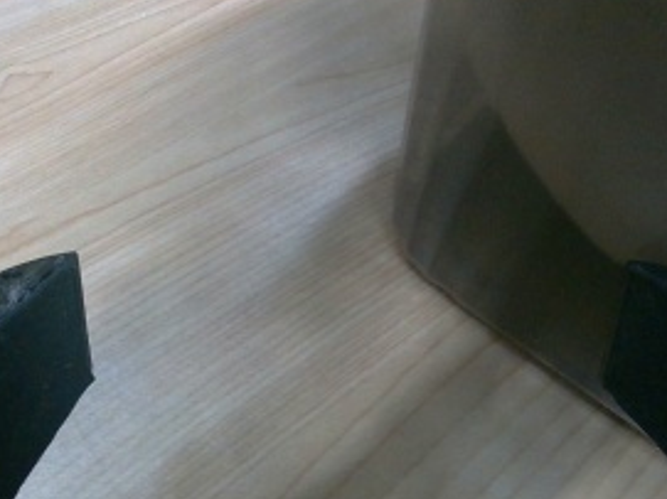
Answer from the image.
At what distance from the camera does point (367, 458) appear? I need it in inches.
5.1 in from the camera.
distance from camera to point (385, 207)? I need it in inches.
I'd estimate 6.6 in.
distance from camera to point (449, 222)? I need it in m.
Around 0.133 m.
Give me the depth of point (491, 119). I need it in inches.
Roughly 4.2 in from the viewpoint.
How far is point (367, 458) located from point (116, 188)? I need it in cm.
Around 10.7 cm.
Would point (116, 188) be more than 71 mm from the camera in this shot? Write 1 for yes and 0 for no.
1
